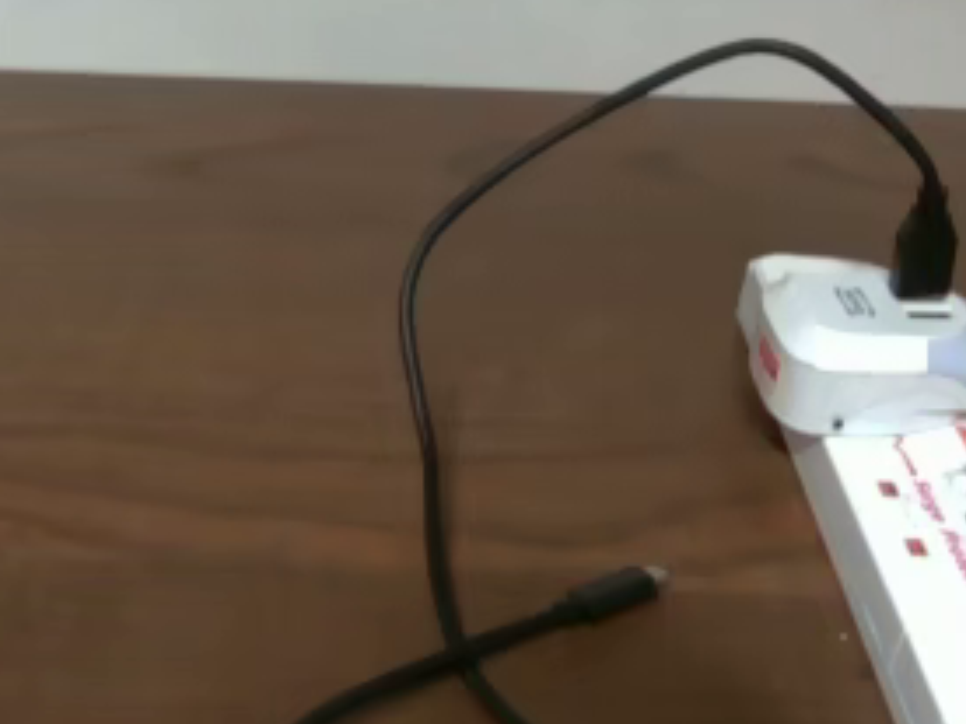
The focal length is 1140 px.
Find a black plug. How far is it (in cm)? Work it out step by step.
Position in the image: (925, 250)
Opposite edges: (925, 187), (925, 299)
Size in pixels = 299 - 187 = 112 px
Actual size ≈ 3.4 cm
Depth = focal length × actual size / size in pixels = 1140 × 3.4 / 112 = 34.6 cm
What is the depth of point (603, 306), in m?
0.43
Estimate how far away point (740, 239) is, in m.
0.48
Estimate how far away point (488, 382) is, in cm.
39.1
